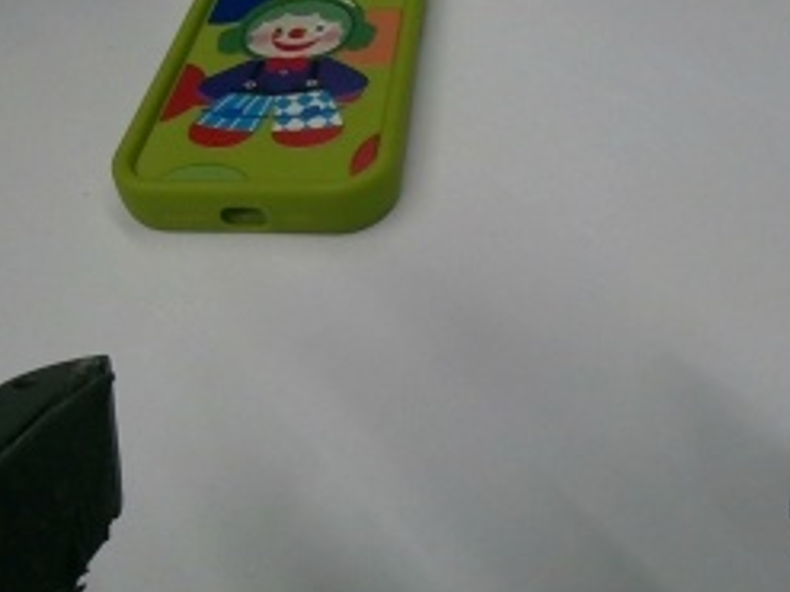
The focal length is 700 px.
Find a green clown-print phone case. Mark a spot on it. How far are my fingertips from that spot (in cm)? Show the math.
Where the fingertips would meet: at (441, 367), depth: about 11.2 cm
Green clown-print phone case: at (260, 148), depth: about 18.1 cm
Forward = object depth - fingertip depth = 18.1 - 11.2 = 6.9 cm
Right of the fingertips: about -4.2 cm
Down from the fingertips: about -5.3 cm
Distance = sqrt(forward^2 + right^2 + down^2) = sqrt(6.9^2 + (-4.2)^2 + (-5.3)^2) = 9.7 cm
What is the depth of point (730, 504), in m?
0.127
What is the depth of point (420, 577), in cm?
12.5
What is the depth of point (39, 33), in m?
0.250
